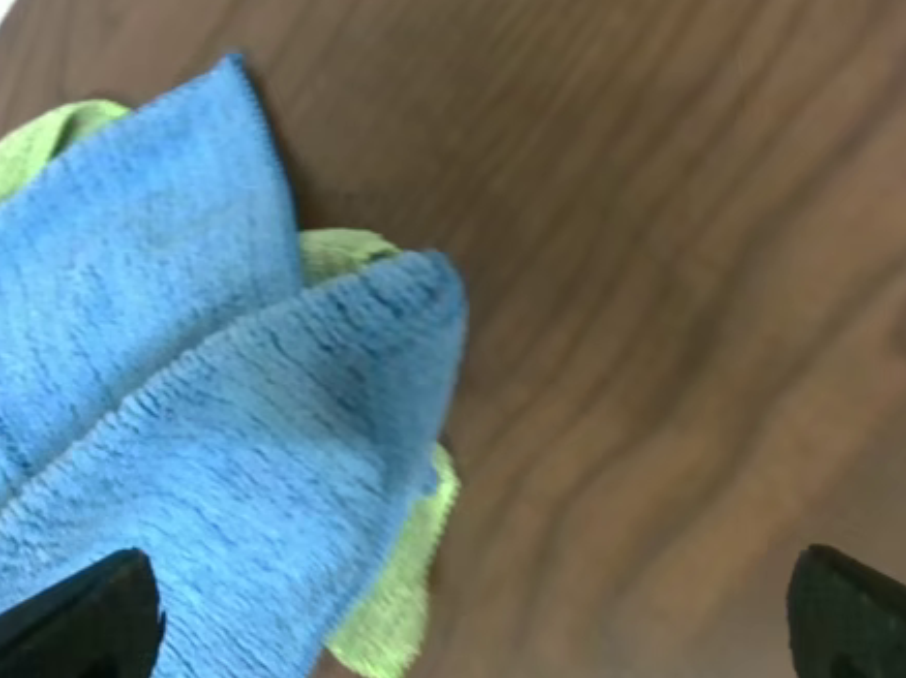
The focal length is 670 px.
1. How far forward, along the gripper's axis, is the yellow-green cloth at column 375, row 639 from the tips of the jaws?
4.8 cm
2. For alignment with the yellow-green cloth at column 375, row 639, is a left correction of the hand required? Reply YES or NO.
YES
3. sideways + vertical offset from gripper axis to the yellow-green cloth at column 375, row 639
left 2.2 cm, down 6.0 cm
